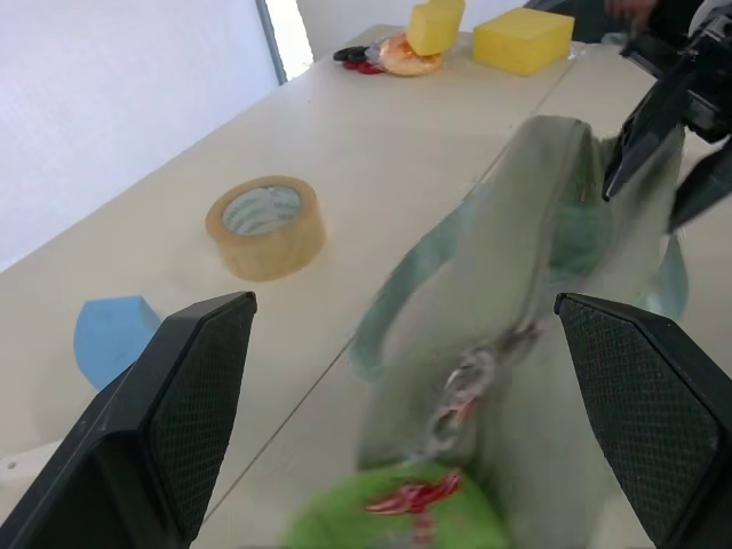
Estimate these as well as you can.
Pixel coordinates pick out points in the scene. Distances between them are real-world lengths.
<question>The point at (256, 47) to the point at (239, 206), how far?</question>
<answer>0.557 m</answer>
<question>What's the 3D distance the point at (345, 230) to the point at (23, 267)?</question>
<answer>0.372 m</answer>
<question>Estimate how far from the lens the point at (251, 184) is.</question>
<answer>0.465 m</answer>
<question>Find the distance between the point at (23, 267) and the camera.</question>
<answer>0.497 m</answer>
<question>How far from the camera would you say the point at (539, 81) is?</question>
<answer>0.612 m</answer>
